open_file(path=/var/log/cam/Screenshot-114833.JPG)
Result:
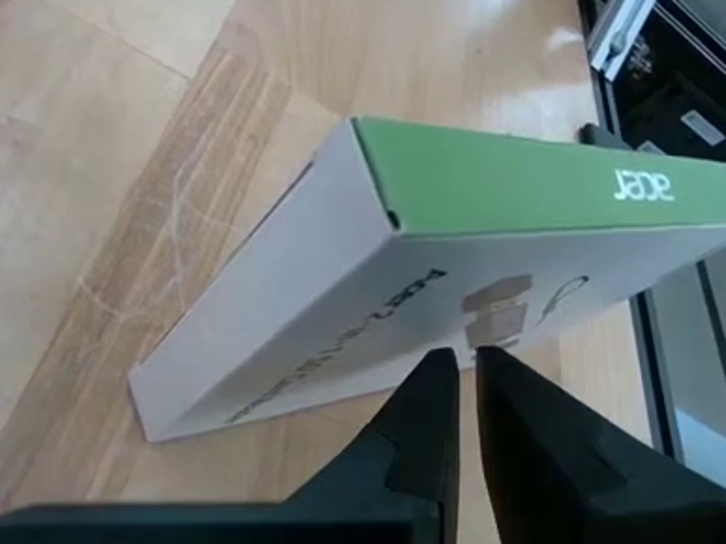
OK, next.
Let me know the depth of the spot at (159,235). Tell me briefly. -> 14.6 cm from the camera.
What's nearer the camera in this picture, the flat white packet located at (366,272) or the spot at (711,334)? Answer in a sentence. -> The flat white packet located at (366,272) is nearer.
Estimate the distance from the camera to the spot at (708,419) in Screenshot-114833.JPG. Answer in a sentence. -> It's 185.3 cm away.
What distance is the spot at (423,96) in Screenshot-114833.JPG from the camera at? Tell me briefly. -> About 23.5 cm.
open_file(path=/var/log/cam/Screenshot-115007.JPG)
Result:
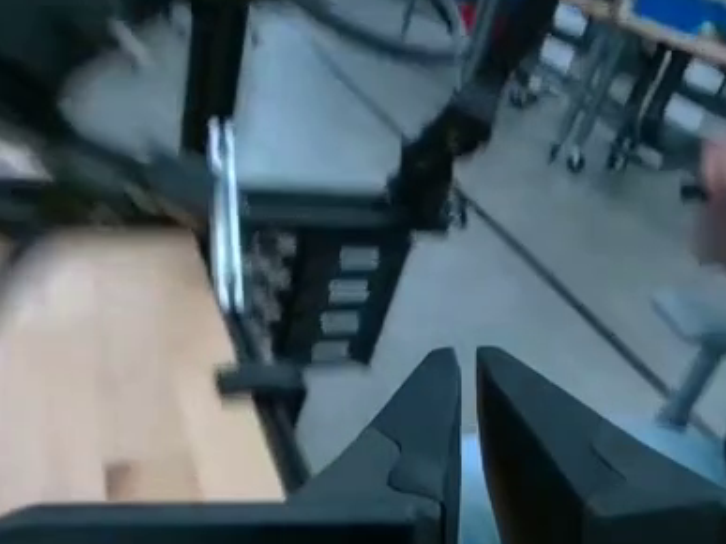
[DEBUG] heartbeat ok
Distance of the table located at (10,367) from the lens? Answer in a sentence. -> The depth is 38.1 cm.
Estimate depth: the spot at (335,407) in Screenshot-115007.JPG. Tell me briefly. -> Around 164.0 cm.
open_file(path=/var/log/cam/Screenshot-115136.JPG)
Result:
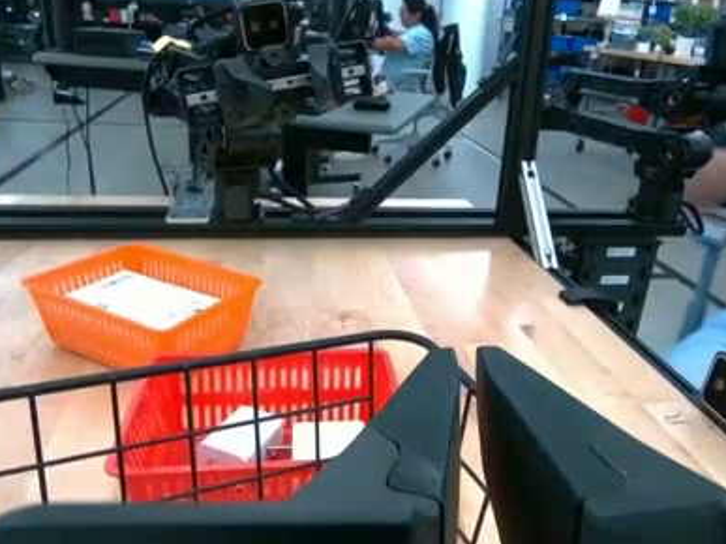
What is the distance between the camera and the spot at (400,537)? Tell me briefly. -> 3.5 cm or so.
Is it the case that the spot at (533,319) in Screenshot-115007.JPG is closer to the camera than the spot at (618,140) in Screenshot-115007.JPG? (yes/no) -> yes
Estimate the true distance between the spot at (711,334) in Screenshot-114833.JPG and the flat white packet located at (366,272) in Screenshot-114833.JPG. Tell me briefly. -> Approximately 244.9 cm.
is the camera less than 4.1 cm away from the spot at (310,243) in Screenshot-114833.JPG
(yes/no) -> no
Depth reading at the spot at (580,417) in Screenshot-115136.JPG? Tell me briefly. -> Depth: 7.4 cm.
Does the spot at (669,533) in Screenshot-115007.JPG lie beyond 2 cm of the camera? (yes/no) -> yes
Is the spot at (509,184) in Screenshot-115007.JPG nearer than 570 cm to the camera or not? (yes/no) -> yes
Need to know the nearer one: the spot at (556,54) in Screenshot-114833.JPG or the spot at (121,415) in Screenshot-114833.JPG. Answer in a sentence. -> The spot at (121,415) in Screenshot-114833.JPG is closest.
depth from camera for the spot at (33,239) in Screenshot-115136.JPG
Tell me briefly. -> 72.3 cm from the camera.
